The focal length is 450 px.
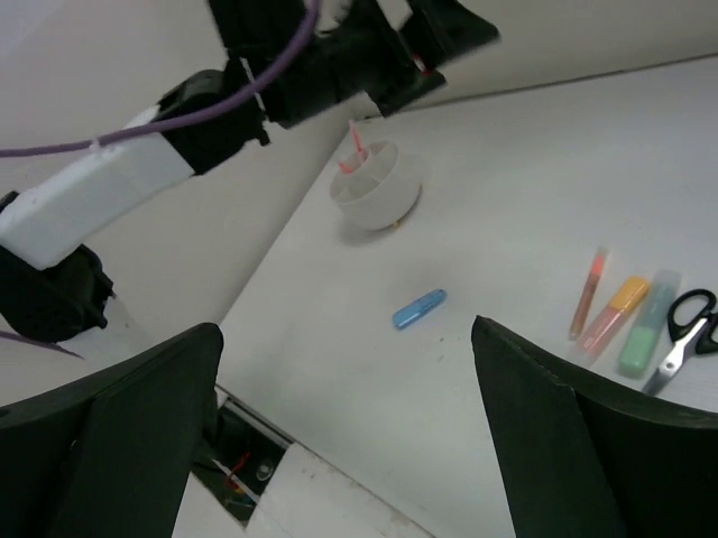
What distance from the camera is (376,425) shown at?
57.1 cm

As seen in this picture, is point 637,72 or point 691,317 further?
point 637,72

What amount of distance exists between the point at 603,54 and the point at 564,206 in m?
0.29

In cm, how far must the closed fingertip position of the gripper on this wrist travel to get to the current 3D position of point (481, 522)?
38.5

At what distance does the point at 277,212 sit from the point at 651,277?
0.77 metres

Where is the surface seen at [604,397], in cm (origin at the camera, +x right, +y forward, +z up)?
(4.4, 8.0, -2.3)

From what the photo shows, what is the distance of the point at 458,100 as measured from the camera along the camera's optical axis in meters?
0.92

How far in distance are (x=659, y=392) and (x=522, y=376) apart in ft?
1.30

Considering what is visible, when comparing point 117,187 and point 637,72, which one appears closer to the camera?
point 117,187

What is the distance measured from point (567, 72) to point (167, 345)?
0.83m

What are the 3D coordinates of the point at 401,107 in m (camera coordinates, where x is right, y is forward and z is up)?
(0.039, 0.431, 0.161)

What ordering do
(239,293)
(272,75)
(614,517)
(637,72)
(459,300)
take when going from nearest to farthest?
(614,517) < (272,75) < (459,300) < (637,72) < (239,293)

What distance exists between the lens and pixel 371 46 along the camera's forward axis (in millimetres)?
371

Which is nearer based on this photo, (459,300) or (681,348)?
(681,348)

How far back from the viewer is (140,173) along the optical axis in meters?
0.37

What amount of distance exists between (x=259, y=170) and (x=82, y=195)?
63.8 cm

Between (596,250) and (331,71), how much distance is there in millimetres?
376

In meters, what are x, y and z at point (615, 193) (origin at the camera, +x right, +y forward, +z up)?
(0.323, 0.559, 0.100)

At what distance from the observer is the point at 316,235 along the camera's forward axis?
91.3 centimetres

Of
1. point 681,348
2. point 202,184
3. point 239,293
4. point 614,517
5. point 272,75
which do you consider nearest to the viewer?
point 614,517

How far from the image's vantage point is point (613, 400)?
3.08 inches

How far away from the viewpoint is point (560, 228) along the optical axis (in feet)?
1.89

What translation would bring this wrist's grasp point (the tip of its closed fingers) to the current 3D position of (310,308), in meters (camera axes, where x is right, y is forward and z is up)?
(-0.085, 0.641, -0.046)

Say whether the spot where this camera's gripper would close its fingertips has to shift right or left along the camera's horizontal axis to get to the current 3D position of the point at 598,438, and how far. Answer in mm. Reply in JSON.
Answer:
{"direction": "right", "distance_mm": 43}

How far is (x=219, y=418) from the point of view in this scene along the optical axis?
2.166 feet

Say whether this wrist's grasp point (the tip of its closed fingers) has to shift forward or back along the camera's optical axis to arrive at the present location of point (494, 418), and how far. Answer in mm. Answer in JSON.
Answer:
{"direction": "back", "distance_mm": 22}

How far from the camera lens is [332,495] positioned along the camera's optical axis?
1.795ft
